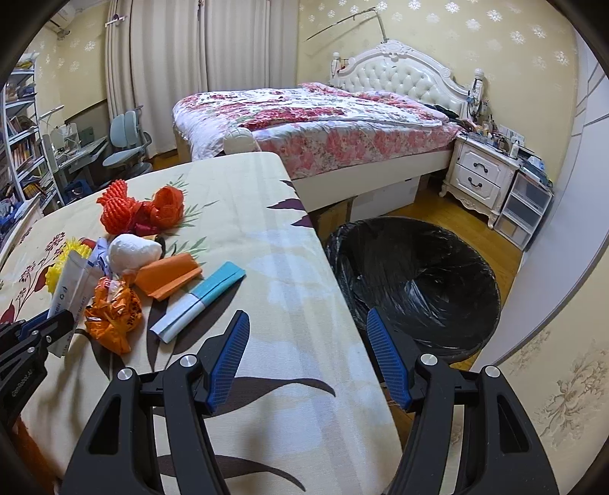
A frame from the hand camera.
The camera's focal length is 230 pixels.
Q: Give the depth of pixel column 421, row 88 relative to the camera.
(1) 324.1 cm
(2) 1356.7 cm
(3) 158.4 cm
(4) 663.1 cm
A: (3) 158.4 cm
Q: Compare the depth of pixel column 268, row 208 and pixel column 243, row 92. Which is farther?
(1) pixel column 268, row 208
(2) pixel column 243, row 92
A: (2) pixel column 243, row 92
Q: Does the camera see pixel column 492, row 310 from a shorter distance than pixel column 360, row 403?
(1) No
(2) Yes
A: (1) No
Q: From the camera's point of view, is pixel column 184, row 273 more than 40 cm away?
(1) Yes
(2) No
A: (2) No
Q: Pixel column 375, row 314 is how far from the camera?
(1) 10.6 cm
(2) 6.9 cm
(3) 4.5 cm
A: (1) 10.6 cm
